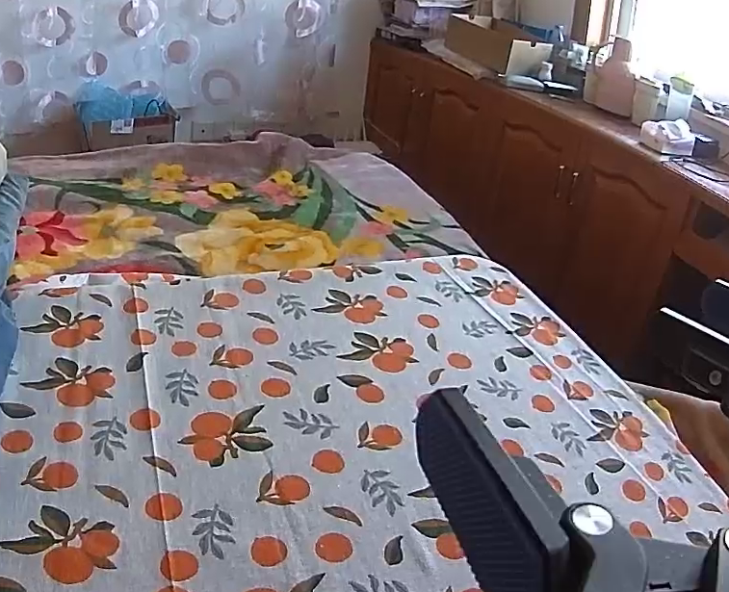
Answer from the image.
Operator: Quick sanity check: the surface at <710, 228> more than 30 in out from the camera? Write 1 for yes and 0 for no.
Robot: 1
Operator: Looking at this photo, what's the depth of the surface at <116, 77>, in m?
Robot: ~1.877 m
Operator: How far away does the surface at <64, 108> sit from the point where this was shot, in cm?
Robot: ~182.5 cm
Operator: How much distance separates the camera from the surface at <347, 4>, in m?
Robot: ~2.168 m
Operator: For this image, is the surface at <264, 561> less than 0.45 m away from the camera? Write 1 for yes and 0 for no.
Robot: 1
